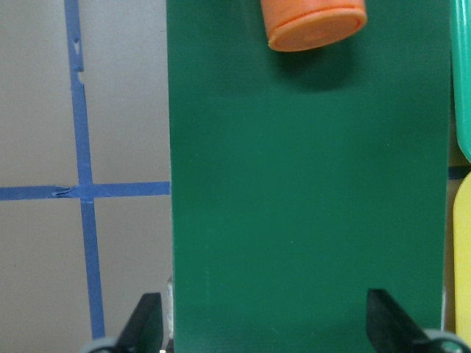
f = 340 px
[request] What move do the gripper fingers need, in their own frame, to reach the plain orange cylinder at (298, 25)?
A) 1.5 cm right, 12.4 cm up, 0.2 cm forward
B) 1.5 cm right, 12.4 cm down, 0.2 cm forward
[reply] A) 1.5 cm right, 12.4 cm up, 0.2 cm forward
